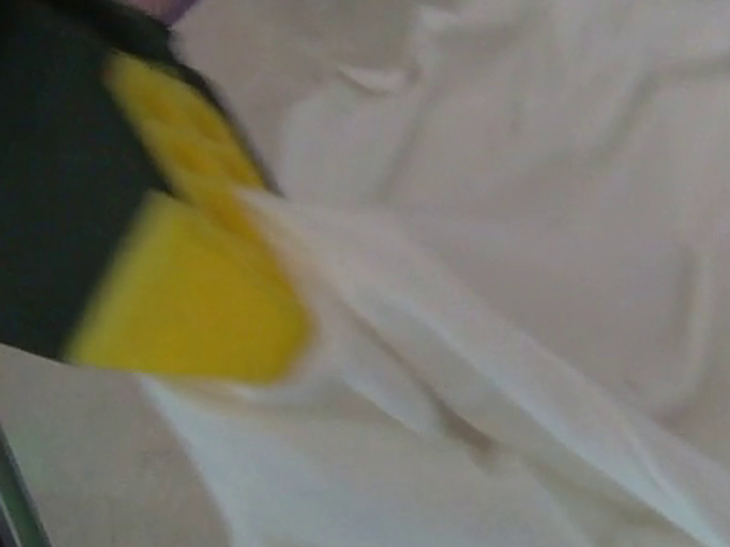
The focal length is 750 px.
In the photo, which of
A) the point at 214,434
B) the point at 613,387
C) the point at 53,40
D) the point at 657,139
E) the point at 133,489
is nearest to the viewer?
the point at 53,40

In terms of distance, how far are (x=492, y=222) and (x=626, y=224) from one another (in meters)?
0.069

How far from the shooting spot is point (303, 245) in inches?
5.76

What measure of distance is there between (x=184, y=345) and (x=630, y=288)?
246 millimetres

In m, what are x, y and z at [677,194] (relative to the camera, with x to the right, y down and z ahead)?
(0.147, -0.037, 0.340)

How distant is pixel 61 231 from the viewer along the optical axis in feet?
0.425

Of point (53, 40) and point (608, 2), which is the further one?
point (608, 2)

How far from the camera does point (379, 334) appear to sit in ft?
0.486

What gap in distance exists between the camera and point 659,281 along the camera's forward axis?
1.055 ft

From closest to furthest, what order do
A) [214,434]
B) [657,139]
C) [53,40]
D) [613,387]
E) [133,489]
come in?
[53,40], [214,434], [613,387], [657,139], [133,489]

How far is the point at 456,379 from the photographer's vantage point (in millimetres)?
152

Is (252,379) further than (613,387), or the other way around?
(613,387)

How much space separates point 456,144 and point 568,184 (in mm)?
77

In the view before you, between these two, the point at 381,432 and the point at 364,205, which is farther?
the point at 364,205

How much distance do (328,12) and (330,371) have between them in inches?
18.03

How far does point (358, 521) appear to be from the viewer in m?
0.165

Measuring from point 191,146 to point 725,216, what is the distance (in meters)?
0.263

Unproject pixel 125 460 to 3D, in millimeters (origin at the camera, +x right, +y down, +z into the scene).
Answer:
(-133, 105, 420)

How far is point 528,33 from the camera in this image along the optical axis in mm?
444

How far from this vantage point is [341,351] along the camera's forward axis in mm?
142

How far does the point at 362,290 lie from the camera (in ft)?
0.474

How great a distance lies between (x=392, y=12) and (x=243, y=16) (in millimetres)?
145

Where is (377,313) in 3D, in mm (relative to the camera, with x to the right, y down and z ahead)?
(3, 8, 146)
